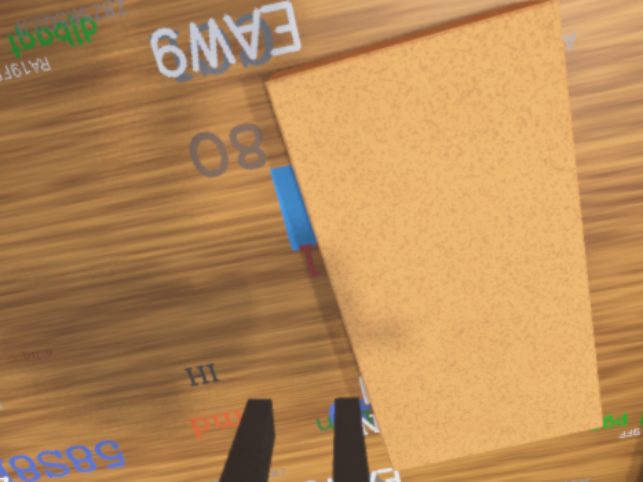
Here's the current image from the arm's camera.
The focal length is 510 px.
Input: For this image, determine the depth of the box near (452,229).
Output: 14.9cm
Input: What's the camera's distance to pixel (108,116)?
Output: 16.3cm
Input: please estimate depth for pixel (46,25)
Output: 15.2cm
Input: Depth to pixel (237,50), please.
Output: 15.3cm
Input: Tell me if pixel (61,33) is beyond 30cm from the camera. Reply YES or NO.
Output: NO
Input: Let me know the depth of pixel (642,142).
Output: 15.9cm
